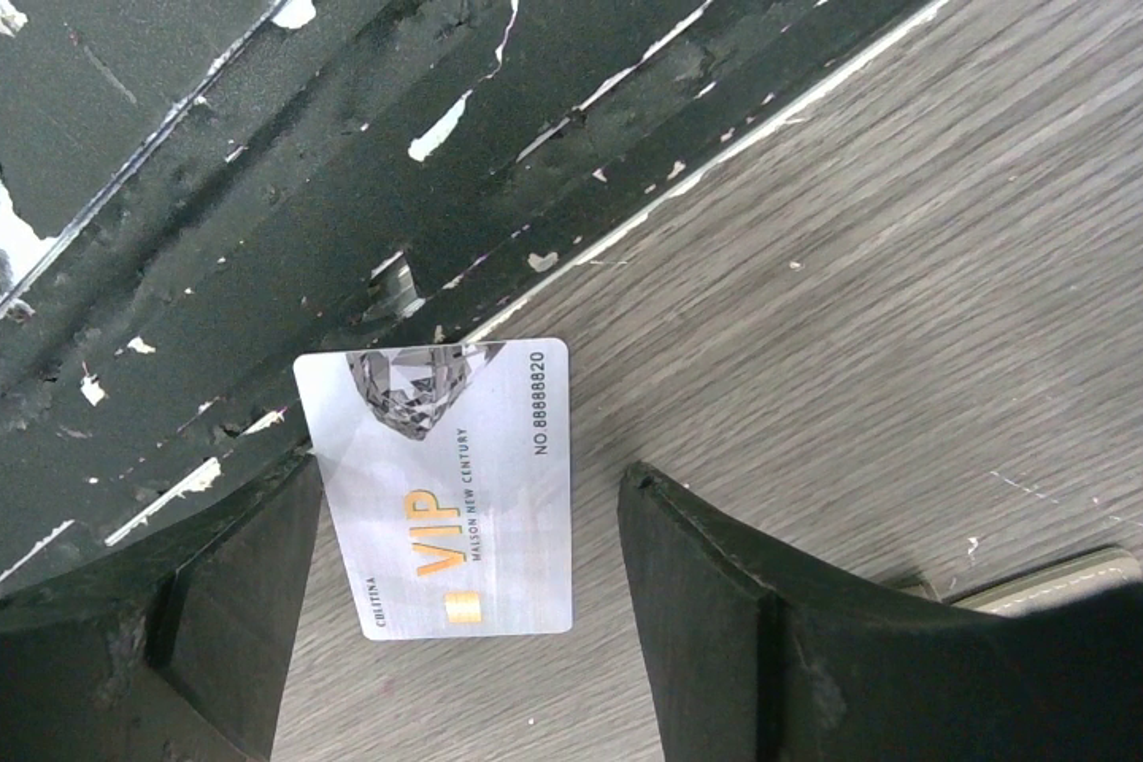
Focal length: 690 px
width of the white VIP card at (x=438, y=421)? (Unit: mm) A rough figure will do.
54 millimeters, roughly.
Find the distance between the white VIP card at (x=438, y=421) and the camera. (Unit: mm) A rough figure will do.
Its depth is about 143 millimeters.
